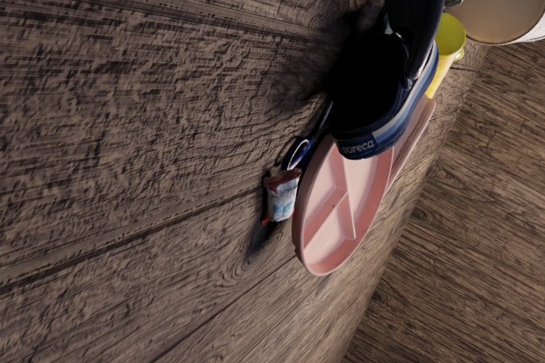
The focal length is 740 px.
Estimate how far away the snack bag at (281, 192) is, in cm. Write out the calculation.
Opposite edges: (281, 170), (281, 221)
True span parallel to the image plane ≈ 5.6 cm
Span in pixels = 221 − 170 = 51 px
Distance = focal length × true span / span in pixels = 740 × 5.6 / 51 = 81.3 cm
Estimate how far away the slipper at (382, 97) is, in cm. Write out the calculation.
Opposite edges: (403, 41), (344, 157)
True span parallel to the image plane ≈ 15.4 cm
Span in pixels = √((403 − 344)² + (157 − 41)²) = 130 px
Distance = focal length × true span / span in pixels = 740 × 15.4 / 130 = 87.7 cm
